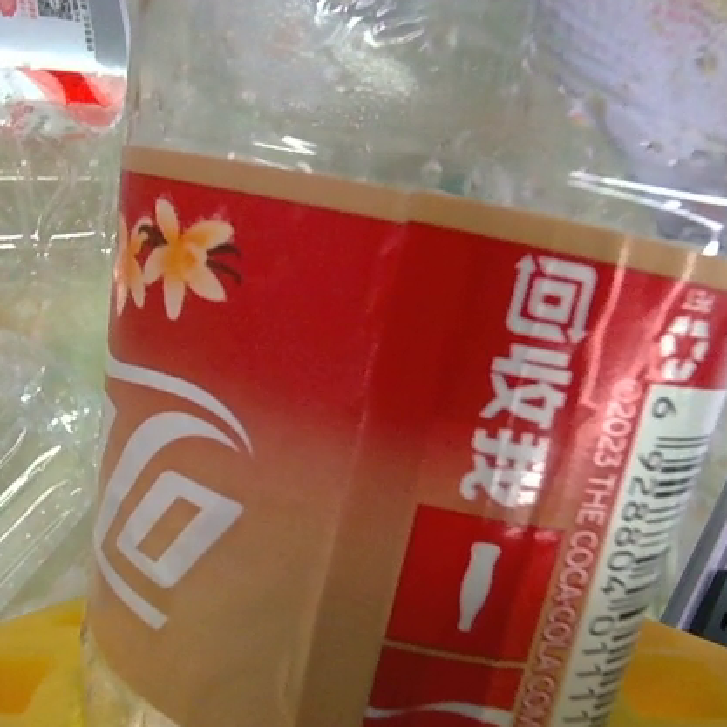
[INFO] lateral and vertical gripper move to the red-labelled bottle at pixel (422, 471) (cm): 0.7 to the right, 4.0 up
